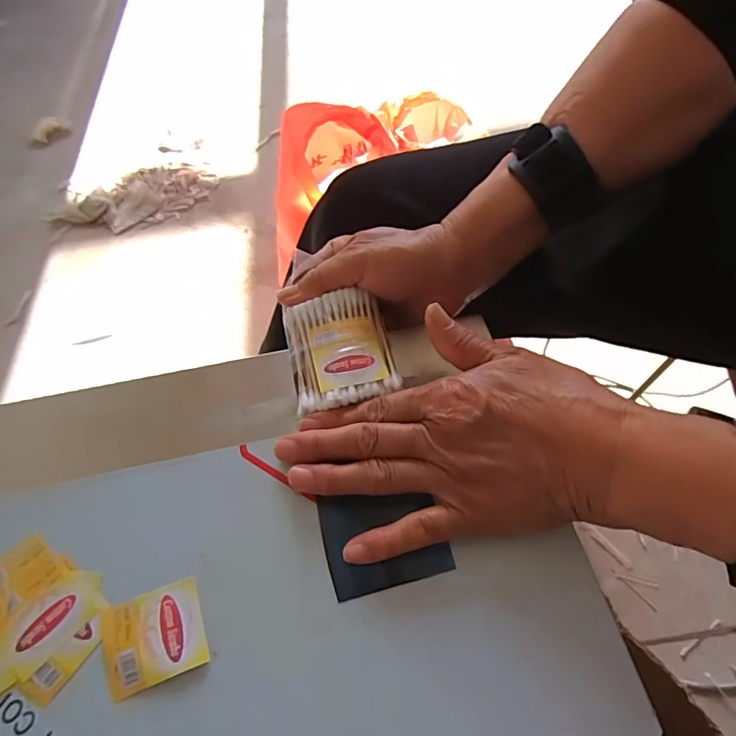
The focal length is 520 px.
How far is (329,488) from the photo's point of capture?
0.865 feet

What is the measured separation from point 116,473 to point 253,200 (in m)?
0.86

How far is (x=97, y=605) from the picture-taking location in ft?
0.80

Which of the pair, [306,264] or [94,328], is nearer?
[306,264]

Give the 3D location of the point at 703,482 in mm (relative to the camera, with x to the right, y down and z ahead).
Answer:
(135, 46, 209)

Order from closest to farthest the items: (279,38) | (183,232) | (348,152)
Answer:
(348,152)
(183,232)
(279,38)

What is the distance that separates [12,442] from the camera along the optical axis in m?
0.29

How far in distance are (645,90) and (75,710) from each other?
40.1cm

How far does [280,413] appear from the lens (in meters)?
0.29

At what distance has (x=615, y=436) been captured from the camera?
22.6 centimetres

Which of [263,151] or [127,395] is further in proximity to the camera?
[263,151]

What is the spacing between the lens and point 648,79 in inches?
10.60

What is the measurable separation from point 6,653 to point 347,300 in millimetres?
239

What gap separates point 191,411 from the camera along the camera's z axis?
29.8 centimetres

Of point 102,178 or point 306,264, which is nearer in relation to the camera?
point 306,264

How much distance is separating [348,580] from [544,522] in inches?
3.84

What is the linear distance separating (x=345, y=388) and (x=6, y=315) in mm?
884

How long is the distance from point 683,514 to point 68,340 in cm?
92.1

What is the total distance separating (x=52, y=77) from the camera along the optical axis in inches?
56.06

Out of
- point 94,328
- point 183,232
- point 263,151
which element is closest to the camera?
point 94,328

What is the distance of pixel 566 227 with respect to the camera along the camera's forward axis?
291 millimetres

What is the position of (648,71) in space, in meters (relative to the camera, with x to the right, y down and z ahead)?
(0.145, -0.153, 0.268)

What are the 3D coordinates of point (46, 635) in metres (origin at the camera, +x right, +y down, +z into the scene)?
(-0.146, 0.121, 0.235)
